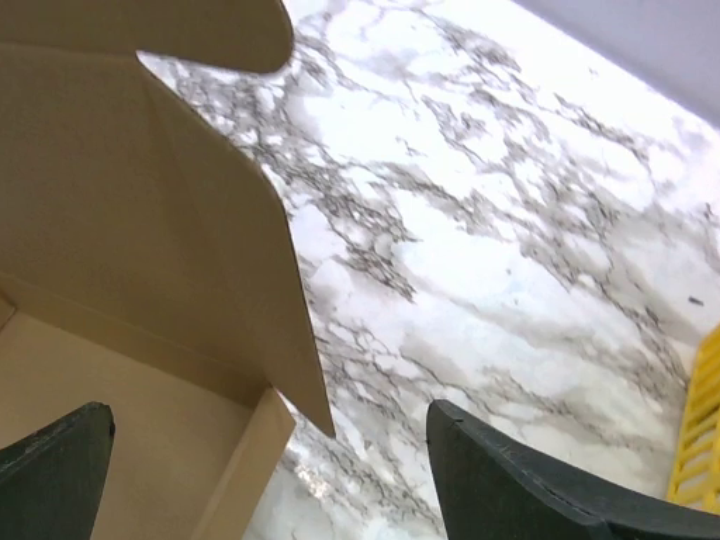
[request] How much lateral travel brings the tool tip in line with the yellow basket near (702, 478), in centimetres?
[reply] Right by 24.1 centimetres
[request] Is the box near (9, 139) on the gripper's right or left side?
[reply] Left
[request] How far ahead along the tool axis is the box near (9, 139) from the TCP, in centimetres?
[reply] About 11.2 centimetres
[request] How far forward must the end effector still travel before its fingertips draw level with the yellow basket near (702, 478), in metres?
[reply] About 0.057 metres
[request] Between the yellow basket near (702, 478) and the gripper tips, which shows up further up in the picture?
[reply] The gripper tips
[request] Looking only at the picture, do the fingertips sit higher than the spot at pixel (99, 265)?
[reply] No
